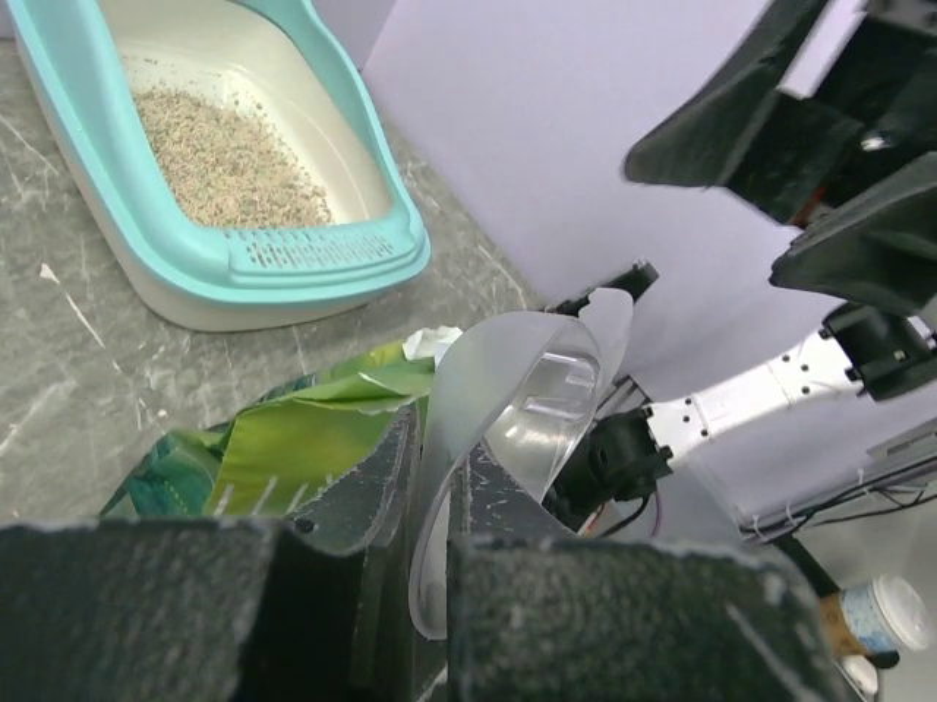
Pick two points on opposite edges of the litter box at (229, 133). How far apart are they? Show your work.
Physical span ~ 32.0 cm
Edge pixels: (83, 195), (360, 78)
Apparent span = sqrt((360 - 83)**2 + (195 - 78)**2) = 301 px
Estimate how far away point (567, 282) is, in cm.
92.6
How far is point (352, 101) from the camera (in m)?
0.681
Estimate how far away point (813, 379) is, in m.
0.533
